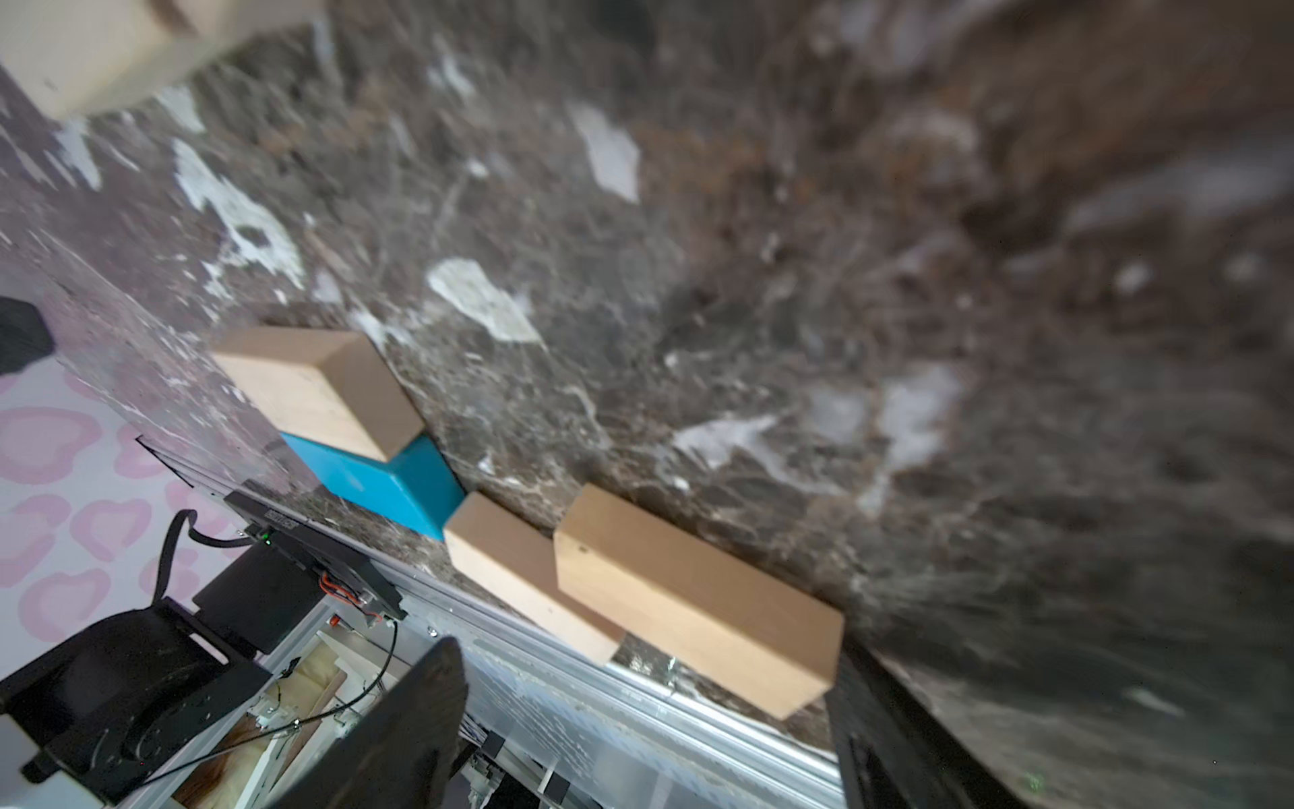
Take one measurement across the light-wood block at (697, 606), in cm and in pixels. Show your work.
True size ≈ 5.9 cm
Opposite edges: (554, 533), (834, 677)
Apparent size = √((834 − 554)² + (677 − 533)²) = 315 px
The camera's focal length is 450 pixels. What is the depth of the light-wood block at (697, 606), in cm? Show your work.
Distance = focal length × true size / apparent size = 450 × 5.9 / 315 = 8.4 cm
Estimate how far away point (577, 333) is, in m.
0.075
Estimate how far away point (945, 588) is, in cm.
7.3
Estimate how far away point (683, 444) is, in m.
0.081
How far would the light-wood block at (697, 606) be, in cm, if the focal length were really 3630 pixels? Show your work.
Distance = focal length × true size / apparent size = 3630 × 5.9 / 315 = 68.0 cm
